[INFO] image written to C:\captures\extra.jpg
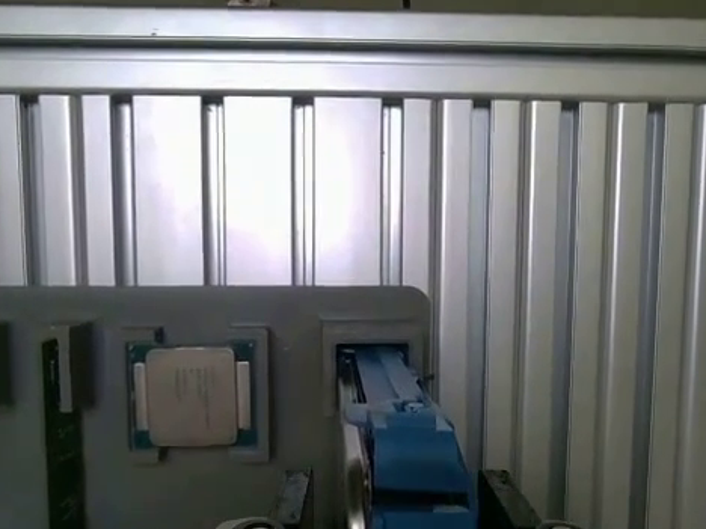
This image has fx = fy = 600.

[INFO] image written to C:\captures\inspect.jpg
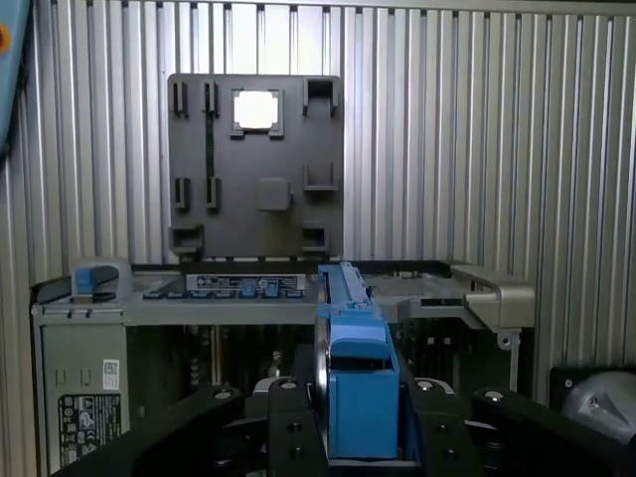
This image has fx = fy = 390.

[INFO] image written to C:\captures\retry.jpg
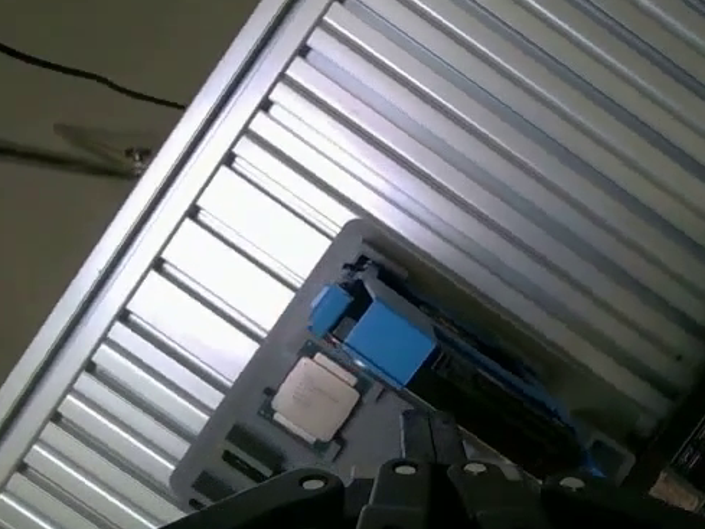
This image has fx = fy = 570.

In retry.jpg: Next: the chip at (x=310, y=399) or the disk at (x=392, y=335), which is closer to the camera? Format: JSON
{"answer": "disk"}

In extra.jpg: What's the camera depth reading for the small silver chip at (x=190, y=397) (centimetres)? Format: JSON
{"answer_cm": 24.2}

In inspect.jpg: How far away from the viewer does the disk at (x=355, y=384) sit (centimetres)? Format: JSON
{"answer_cm": 11.4}

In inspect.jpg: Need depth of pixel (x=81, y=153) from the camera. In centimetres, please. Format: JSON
{"answer_cm": 46.5}

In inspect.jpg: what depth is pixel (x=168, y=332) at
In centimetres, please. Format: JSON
{"answer_cm": 41.4}

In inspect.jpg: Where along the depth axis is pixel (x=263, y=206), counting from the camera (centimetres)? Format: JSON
{"answer_cm": 34.2}

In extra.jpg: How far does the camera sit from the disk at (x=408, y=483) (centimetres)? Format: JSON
{"answer_cm": 12.3}

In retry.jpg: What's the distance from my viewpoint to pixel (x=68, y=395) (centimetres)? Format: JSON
{"answer_cm": 36.7}

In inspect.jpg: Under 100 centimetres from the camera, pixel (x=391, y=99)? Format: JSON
{"answer": true}

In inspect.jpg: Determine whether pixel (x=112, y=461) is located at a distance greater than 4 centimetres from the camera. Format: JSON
{"answer": true}

